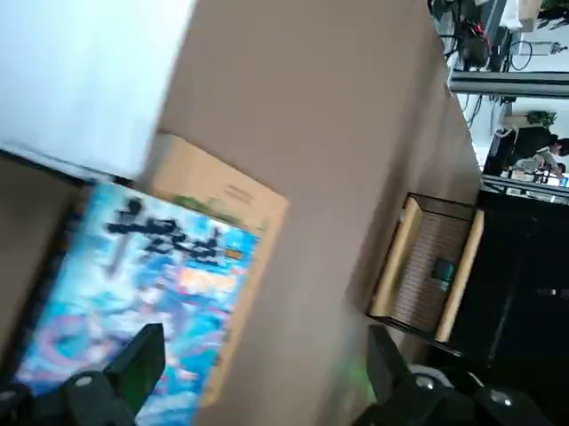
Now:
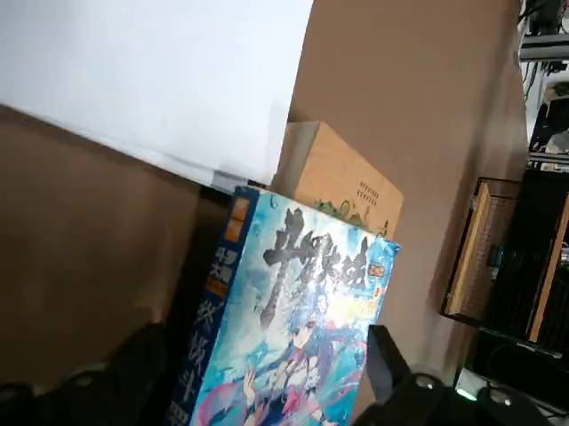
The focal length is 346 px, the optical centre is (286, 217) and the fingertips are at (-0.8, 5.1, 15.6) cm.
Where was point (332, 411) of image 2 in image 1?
[190, 362]
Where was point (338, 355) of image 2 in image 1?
[192, 316]
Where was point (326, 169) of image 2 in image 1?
[187, 172]
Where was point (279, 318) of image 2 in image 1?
[124, 276]
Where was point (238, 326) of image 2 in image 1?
[81, 274]
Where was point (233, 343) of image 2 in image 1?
[76, 287]
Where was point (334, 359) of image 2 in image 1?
[188, 319]
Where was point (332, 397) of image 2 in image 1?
[189, 350]
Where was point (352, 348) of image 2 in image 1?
[207, 313]
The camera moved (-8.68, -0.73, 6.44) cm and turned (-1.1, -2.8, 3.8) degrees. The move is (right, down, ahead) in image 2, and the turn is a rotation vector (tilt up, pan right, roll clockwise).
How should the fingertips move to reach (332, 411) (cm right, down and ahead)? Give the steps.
Match in image 1: (190, 362)
Lens distortion: small
With the camera's turn undone = (190, 362) rotated by (1.1, 2.8, -3.8) degrees = (218, 358)
Parallax in x = 218 - 332 = -114 px
Pixels from centre = 218 - 286 = -68 px
Depth = (focal length * move right - pixels from centre * move ahead) / parallax = (346 * (-8.68) - (-68) * 6.44) / (-114) = (-3003.28 - (-437.92)) / (-114) = -2565.36 / (-114) = 22.5 cm
Right of the camera = (x - centre x) * depth / focal length = (332 - 286) * 22.5 / 346 = 3.0 cm
Down from the camera = (y - centre y) * depth / focal length = (411 - 217) * 22.5 / 346 = 12.6 cm
From the fingertips = (right, down, depth) - fingertips = (3.0, 12.6, 22.5) - (-0.8, 5.1, 15.6) = (3.8, 7.5, 6.9) cm
Between the fingers? no
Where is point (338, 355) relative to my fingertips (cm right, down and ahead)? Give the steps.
Match in image 1: (192, 316)
Lens distortion: small
With the camera's turn undone = (192, 316) rotated by (1.1, 2.8, -3.8) degrees = (217, 313)
Parallax in x = 217 - 338 = -121 px
Pixels from centre = 217 - 286 = -69 px
Depth = (focal length * move right - pixels from centre * move ahead) / parallax = (346 * (-8.68) - (-69) * 6.44) / (-121) = (-3003.28 - (-444.36)) / (-121) = -2558.92 / (-121) = 21.1 cm
Right of the camera = (x - centre x) * depth / focal length = (338 - 286) * 21.1 / 346 = 3.2 cm
Down from the camera = (y - centre y) * depth / focal length = (355 - 217) * 21.1 / 346 = 8.4 cm
From the fingertips = (right, down, depth) - fingertips = (3.2, 8.4, 21.1) - (-0.8, 5.1, 15.6) = (4.0, 3.3, 5.5) cm
Between the fingers? no
